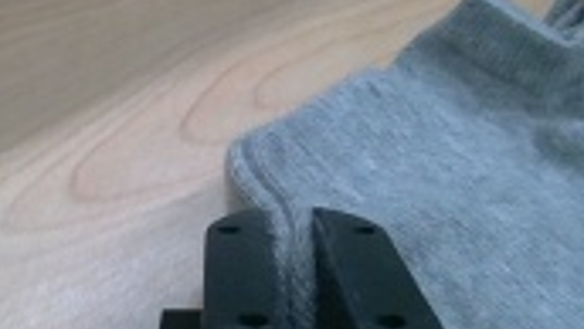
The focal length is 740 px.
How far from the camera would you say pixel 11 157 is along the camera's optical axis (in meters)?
0.146

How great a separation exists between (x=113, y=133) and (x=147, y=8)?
0.045 metres

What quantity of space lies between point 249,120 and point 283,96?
0.013 meters

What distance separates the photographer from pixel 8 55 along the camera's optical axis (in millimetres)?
164

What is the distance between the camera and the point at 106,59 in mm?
172

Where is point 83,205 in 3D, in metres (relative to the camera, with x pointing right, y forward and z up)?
(-0.041, 0.143, -0.008)

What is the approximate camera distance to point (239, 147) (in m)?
0.127

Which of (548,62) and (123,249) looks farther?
(548,62)

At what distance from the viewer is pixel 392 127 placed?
0.148m

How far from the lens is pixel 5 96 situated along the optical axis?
156 mm

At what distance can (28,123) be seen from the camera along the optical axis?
0.153 metres

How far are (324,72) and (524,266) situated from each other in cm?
8.0

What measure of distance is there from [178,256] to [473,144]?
2.53 inches

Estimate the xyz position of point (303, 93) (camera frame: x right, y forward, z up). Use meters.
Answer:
(0.002, 0.182, 0.017)

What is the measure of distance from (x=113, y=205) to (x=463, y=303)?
7.0 centimetres

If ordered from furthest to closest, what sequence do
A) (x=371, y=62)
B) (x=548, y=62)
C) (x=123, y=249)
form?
(x=371, y=62) > (x=548, y=62) > (x=123, y=249)

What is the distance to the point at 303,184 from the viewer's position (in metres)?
0.125

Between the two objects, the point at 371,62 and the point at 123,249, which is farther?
the point at 371,62

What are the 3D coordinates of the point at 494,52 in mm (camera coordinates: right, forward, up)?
(43, 166, 24)

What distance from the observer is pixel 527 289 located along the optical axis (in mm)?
122

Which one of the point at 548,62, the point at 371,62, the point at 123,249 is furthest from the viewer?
the point at 371,62

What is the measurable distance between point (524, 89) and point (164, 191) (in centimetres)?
8.0
